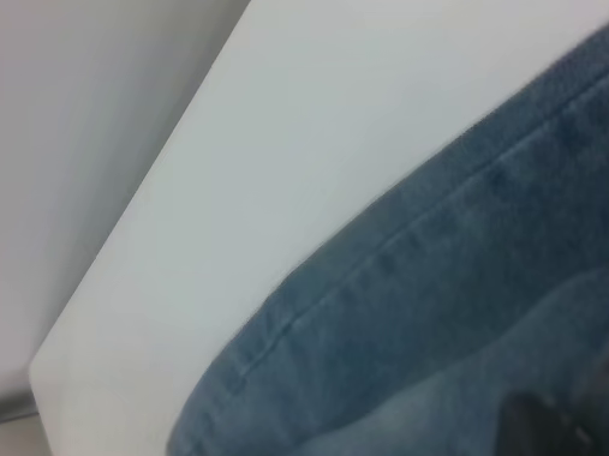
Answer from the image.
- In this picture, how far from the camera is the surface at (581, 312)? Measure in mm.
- The surface at (581, 312) sits about 200 mm away.
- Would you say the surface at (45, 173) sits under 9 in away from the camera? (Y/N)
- N
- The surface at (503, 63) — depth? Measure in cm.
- About 27.2 cm.
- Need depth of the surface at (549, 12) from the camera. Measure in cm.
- Maybe 25.4 cm.
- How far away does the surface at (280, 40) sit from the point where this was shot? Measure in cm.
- 37.5 cm.
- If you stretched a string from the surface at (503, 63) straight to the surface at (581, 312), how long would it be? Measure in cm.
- ~11.0 cm
